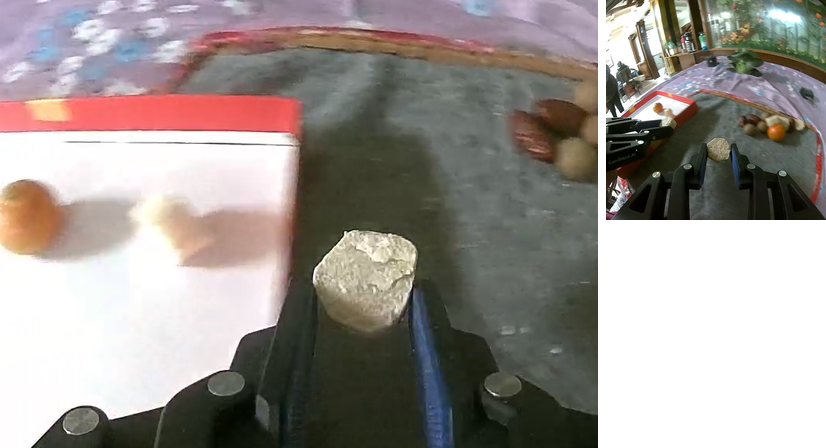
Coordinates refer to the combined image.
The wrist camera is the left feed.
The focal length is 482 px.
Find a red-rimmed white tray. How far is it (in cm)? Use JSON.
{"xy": [242, 115], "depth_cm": 21.5}
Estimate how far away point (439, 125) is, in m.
0.249
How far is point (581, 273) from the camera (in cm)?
20.3
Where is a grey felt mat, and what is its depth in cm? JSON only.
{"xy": [443, 172], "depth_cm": 23.1}
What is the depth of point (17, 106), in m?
0.207
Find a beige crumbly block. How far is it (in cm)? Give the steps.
Position in the image: (365, 280)
Opposite edges: (347, 326), (378, 232)
Size in pixels = √((378 − 347)² + (326 − 232)²) = 99 px
Physical size ≈ 2.5 cm
Depth = focal length × physical size ÷ size in pixels = 482 × 2.5 ÷ 99 = 12.2 cm
